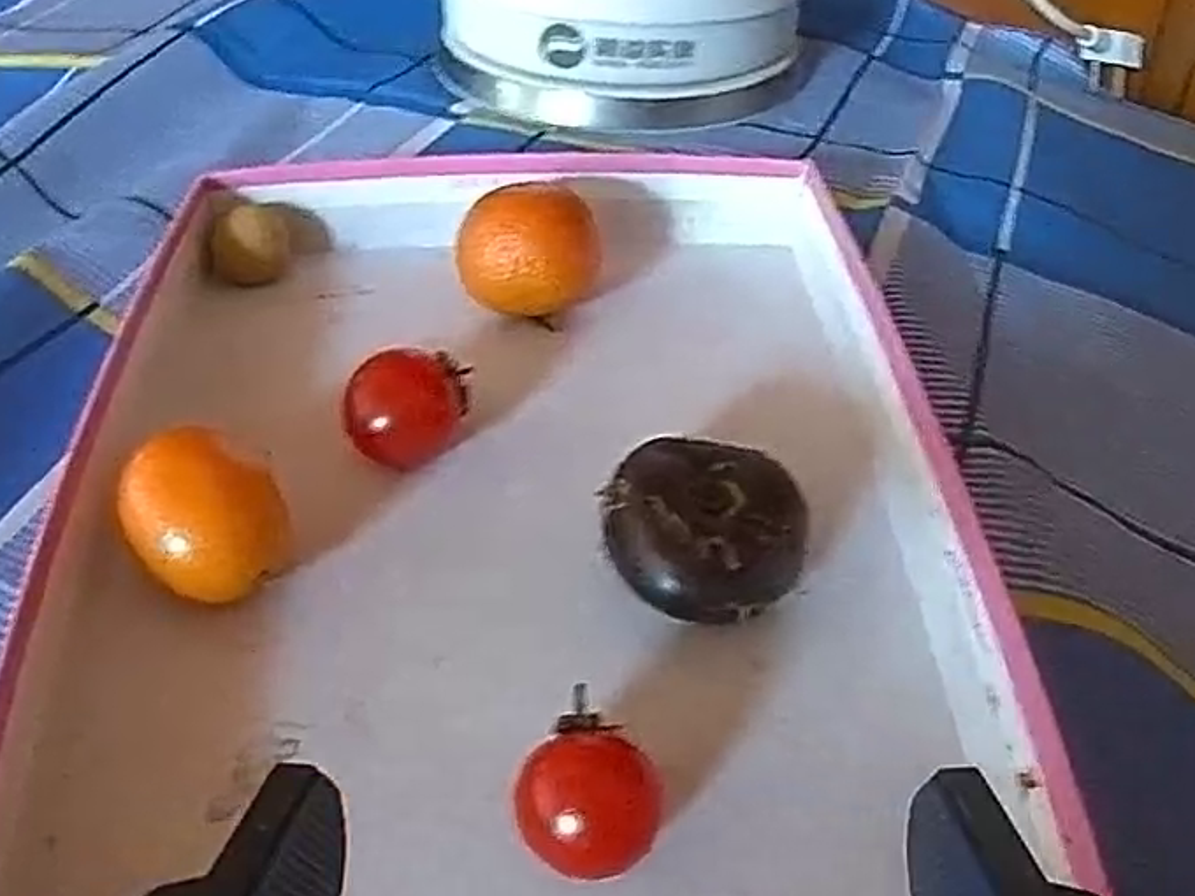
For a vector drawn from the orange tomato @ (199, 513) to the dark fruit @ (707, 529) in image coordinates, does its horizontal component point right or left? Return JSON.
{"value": "right"}
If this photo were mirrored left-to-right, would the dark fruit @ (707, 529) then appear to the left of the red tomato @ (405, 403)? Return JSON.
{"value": "yes"}
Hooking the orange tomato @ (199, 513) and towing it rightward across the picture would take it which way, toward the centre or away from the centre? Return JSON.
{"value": "toward the centre"}
